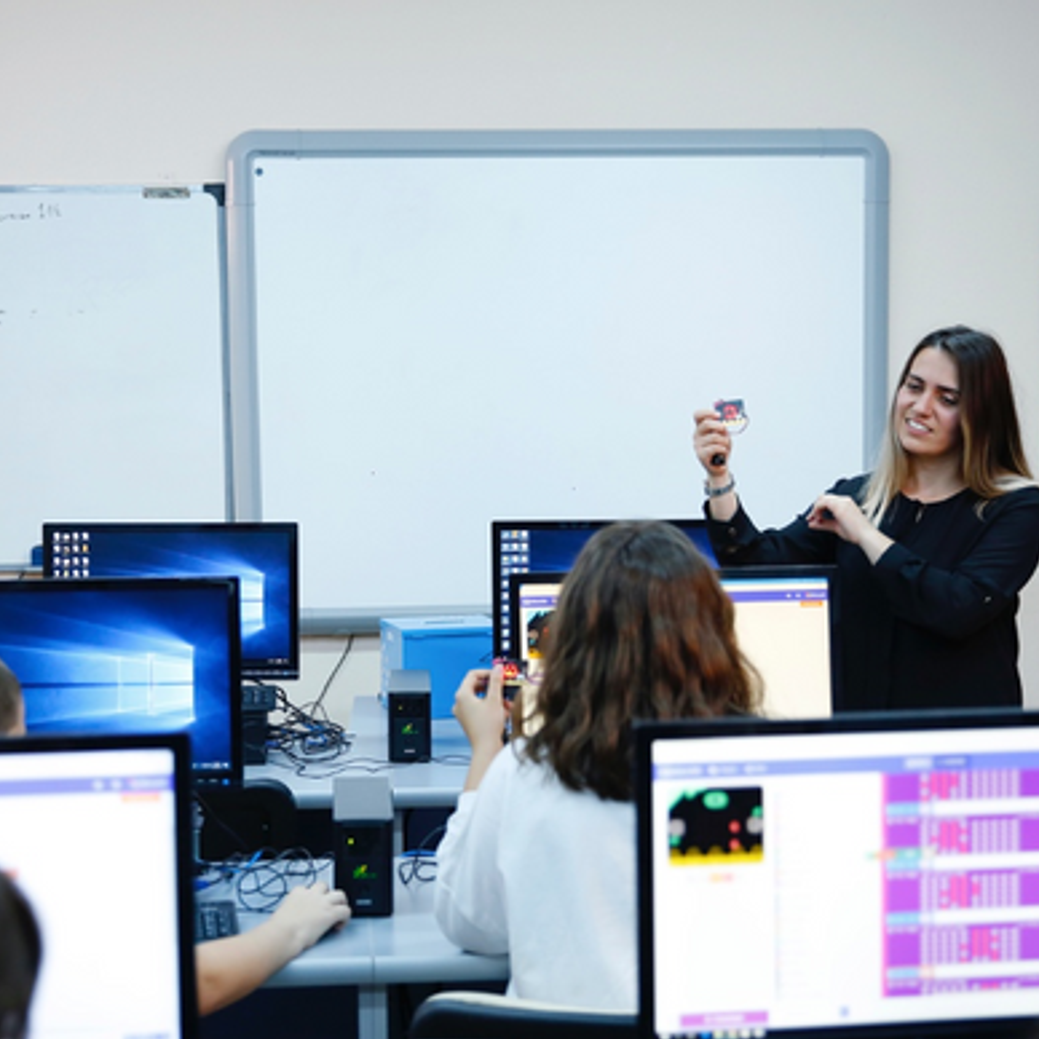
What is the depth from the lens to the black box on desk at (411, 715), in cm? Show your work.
Edges: (408, 669), (408, 763)
Actual size across the view ≈ 21.3 cm
Size in pixels = 763 − 669 = 94 px
Focal length ≈ 1330 px
Distance = focal length × actual size ÷ size in pixels = 1330 × 21.3 ÷ 94 = 301.4 cm
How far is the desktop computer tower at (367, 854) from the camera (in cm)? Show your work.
Edges: (363, 774), (364, 916)
Actual size across the view ≈ 21.6 cm
Size in pixels = √((364 − 363)² + (916 − 774)²) = 142 px
Distance = focal length × actual size ÷ size in pixels = 1330 × 21.6 ÷ 142 = 202.3 cm
